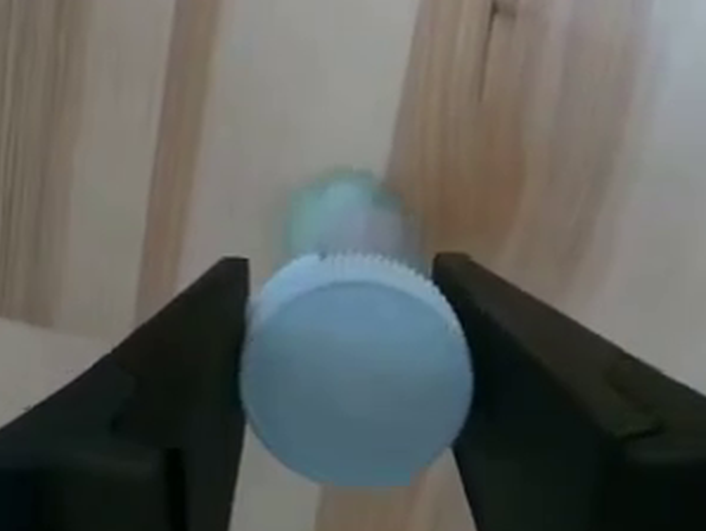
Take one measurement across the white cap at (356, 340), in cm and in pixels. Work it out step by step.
Real span ≈ 2.6 cm
Endpoints: (356, 254), (356, 484)
Apparent span = 484 − 254 = 230 px
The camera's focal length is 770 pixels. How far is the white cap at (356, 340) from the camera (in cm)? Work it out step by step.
Depth = focal length × real span / apparent span = 770 × 2.6 / 230 = 8.7 cm
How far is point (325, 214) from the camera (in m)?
0.141
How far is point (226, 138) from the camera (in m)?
0.145
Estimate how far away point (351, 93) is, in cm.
13.9
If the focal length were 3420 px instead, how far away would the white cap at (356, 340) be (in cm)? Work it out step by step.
Depth = focal length × real span / apparent span = 3420 × 2.6 / 230 = 38.7 cm
